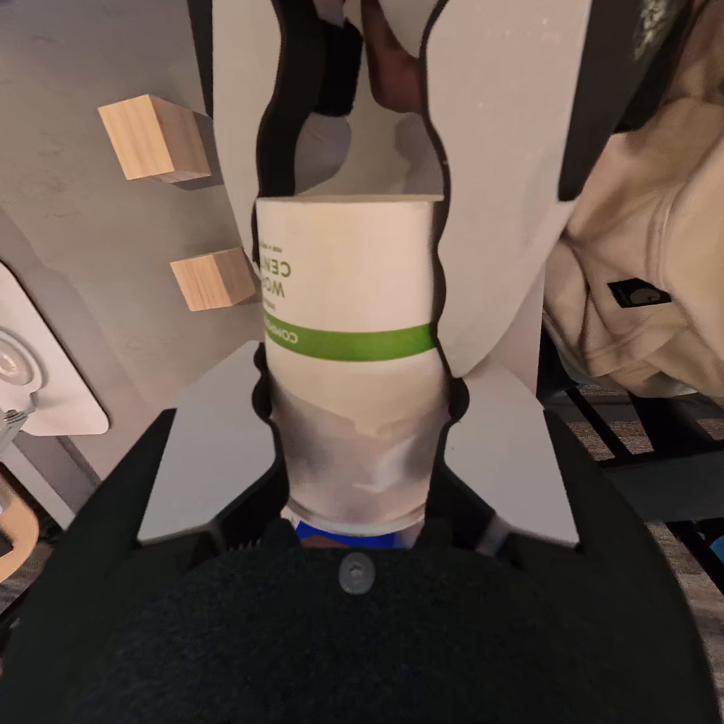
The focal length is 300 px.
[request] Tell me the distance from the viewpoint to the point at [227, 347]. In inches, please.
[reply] That's 11.7 inches.
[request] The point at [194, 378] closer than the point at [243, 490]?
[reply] No
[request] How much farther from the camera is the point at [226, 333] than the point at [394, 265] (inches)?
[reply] It's 8.5 inches deeper.
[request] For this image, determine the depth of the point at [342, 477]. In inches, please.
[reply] Roughly 4.0 inches from the viewpoint.
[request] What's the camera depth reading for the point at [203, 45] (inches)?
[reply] 3.4 inches or so.
